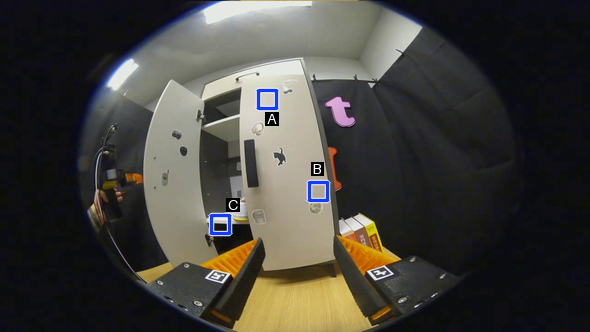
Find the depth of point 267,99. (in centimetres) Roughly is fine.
49
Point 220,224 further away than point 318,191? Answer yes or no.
Yes.
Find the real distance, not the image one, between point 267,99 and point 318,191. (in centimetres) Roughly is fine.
42
